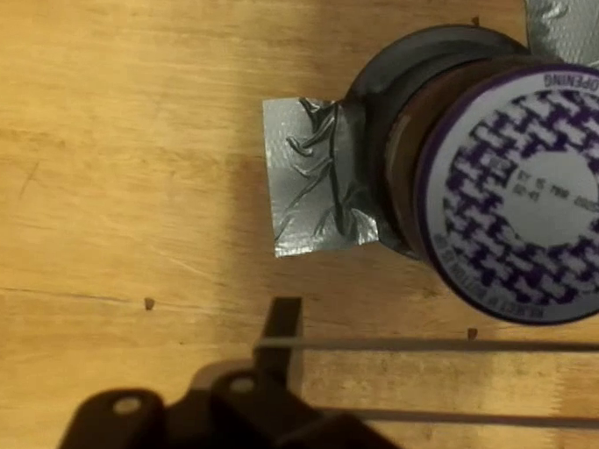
1. Distance of the point at 193,167 from the lens (inches)? Return JSON.
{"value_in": 11.5}
2. Distance of the point at 304,164 from the lens (inches)? Return JSON.
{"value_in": 11.4}
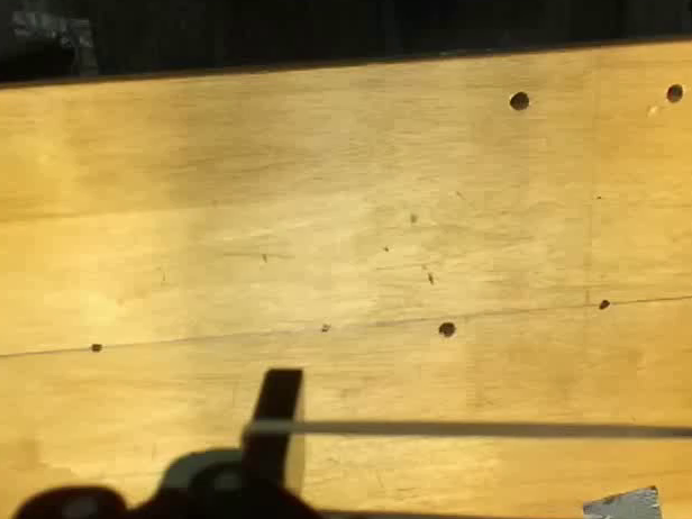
3. Distance of the point at 301,18 from the lens (inches)? Return JSON.
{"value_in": 45.4}
4. Distance of the point at 61,306 from the lens (inches)? Return JSON.
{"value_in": 17.8}
